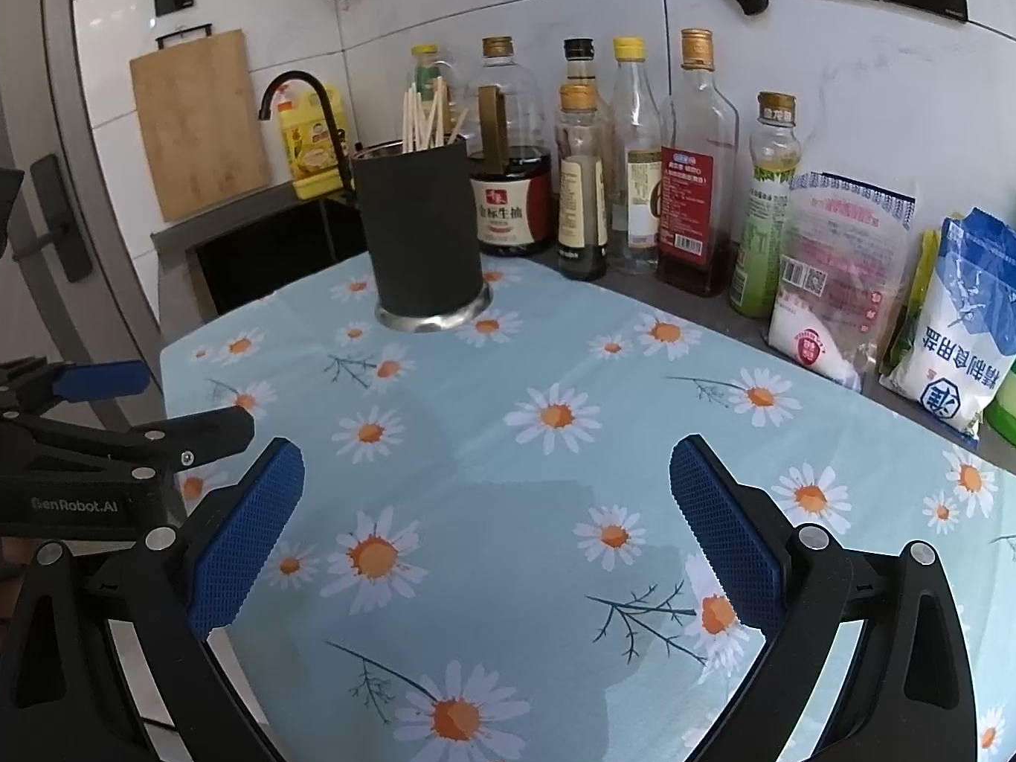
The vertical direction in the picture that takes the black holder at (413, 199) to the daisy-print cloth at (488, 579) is down.
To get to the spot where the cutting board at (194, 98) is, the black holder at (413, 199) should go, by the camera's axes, 52.7 cm to the left, 34.2 cm up and 35.0 cm forward.
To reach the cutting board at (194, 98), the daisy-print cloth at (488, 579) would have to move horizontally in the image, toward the left.
